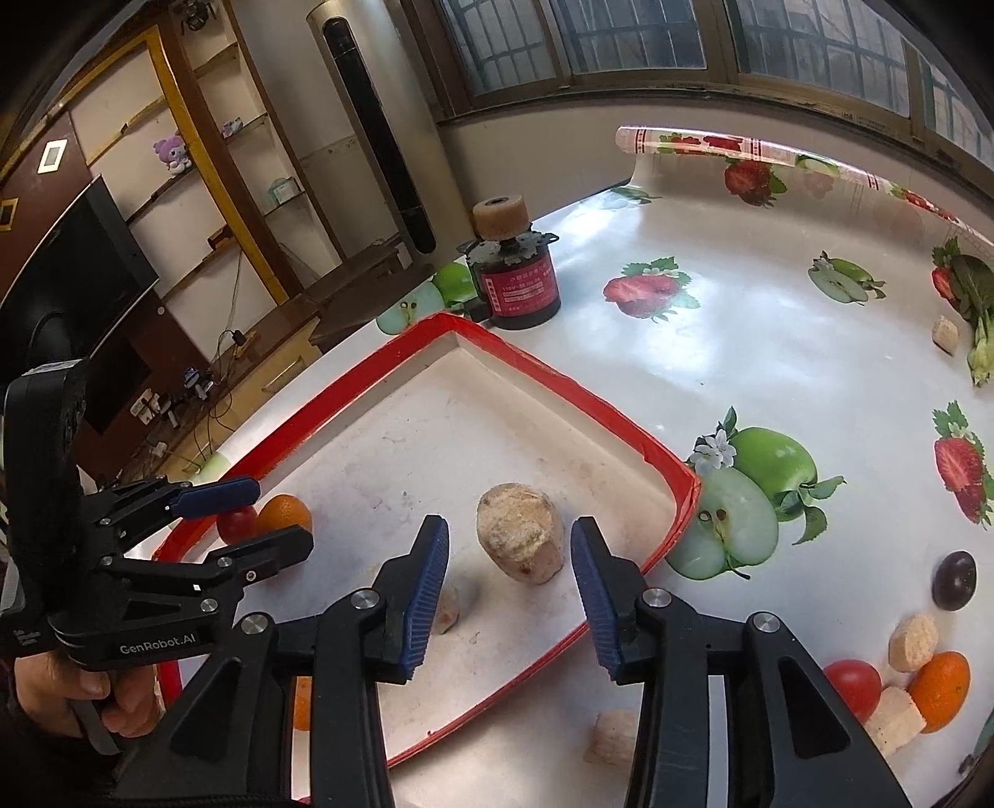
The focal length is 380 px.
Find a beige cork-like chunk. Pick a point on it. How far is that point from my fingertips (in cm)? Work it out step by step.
Where the fingertips would meet: pixel (509, 533), depth ≈ 12.9 cm
Beige cork-like chunk: pixel (520, 533), depth ≈ 13.9 cm
Ahead = object depth − fingertip depth = 13.9 − 12.9 = 1.0 cm
Right of the fingertips ≈ 0.4 cm
Down from the fingertips ≈ 0.3 cm
Straight-line distance = √(ahead² + right² + down²) = √(1.0² + 0.4² + 0.3²) = 1.1 cm
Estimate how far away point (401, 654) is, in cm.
6.5
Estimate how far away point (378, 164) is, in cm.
137.8
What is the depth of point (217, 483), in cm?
17.4
